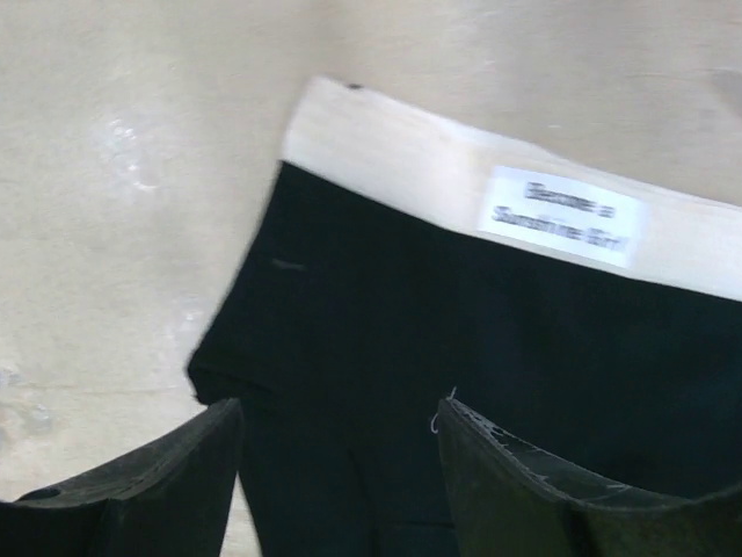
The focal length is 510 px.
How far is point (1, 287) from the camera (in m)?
0.213
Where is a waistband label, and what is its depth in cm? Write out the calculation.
Location: (551, 211)
Endpoints: (485, 194), (639, 234)
Size in pixels = √((639 - 485)² + (234 - 194)²) = 159 px
Actual size ≈ 6.7 cm
Depth = focal length × actual size / size in pixels = 510 × 6.7 / 159 = 21.5 cm
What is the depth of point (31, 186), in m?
0.209
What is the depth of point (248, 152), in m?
0.207
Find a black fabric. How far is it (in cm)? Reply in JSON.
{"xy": [660, 382], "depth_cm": 21.0}
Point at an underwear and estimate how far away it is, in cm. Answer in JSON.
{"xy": [625, 333], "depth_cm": 20.8}
